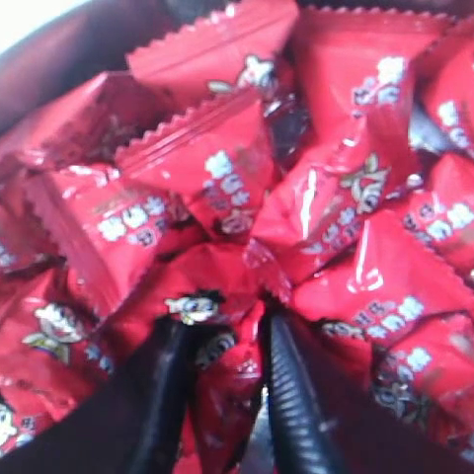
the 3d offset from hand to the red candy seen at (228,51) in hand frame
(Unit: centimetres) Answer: Left by 0.0 centimeters, up by 6.9 centimeters and back by 1.0 centimeters.
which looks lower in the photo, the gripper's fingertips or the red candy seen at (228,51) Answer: The gripper's fingertips.
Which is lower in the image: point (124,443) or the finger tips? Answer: Point (124,443).
